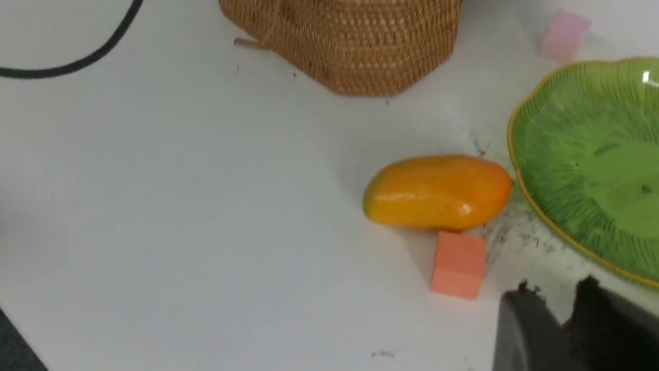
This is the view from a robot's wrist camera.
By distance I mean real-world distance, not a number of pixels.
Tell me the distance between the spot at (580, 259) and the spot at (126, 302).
I'd say 36.9 centimeters.
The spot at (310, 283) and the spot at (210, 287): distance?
About 8.1 centimeters apart.
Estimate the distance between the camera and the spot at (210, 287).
Its depth is about 52.6 centimeters.
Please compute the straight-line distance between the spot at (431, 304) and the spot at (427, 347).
About 3.7 centimeters.
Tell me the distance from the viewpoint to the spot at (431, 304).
Its depth is about 51.4 centimeters.
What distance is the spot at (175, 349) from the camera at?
I'd estimate 49.4 centimeters.
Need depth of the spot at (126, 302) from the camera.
Depth: 52.0 centimeters.
